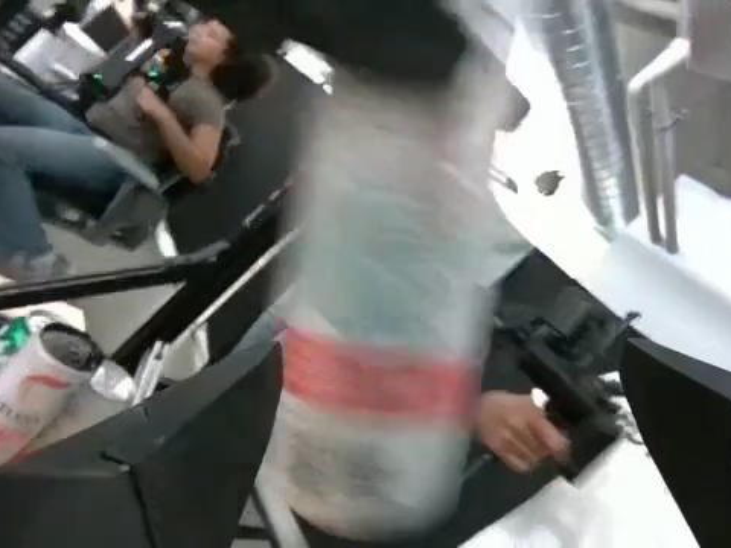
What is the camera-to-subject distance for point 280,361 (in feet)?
0.360

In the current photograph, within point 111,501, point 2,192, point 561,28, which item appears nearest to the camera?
point 111,501

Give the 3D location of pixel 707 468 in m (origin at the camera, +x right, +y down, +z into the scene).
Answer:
(0.056, 0.032, 0.075)

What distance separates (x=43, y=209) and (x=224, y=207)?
88.9cm

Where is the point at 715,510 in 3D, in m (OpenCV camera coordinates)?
(0.057, 0.038, 0.074)

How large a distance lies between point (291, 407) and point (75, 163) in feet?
6.346

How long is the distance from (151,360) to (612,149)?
339.1cm

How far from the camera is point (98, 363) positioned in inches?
17.19

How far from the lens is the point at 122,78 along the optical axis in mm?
1735

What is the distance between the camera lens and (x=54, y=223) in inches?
77.52

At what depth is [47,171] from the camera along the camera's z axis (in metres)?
1.760

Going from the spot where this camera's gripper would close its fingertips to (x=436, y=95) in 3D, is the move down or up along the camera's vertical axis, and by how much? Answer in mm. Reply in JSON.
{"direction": "up", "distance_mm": 64}

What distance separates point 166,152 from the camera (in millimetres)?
1934

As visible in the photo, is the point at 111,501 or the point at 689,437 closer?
the point at 111,501

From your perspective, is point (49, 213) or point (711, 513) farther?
point (49, 213)

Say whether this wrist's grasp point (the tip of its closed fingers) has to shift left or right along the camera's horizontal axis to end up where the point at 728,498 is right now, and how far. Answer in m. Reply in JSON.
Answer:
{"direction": "right", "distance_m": 0.036}

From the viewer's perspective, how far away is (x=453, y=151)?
0.125m

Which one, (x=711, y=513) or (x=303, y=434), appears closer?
(x=711, y=513)

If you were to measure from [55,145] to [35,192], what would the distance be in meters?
0.215

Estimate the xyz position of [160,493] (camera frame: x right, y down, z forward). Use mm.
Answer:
(-27, 29, 67)

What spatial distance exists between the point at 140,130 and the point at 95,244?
52.0 centimetres

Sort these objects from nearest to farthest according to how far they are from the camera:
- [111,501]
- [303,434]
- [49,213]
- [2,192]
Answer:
1. [111,501]
2. [303,434]
3. [2,192]
4. [49,213]

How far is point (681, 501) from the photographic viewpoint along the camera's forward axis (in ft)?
0.270

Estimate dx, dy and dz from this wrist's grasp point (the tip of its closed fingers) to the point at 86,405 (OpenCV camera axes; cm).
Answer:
(-25.4, 9.1, 32.6)

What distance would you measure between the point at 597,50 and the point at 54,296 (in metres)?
3.101

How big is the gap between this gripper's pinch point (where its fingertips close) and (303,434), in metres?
0.066

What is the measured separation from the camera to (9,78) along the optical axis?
5.135 ft
